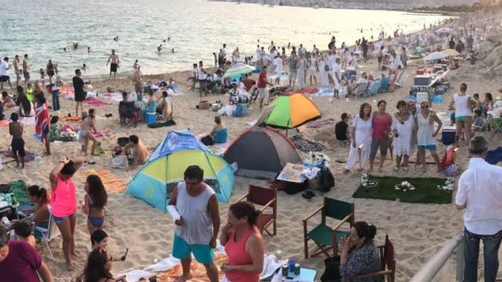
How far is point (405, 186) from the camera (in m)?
10.03
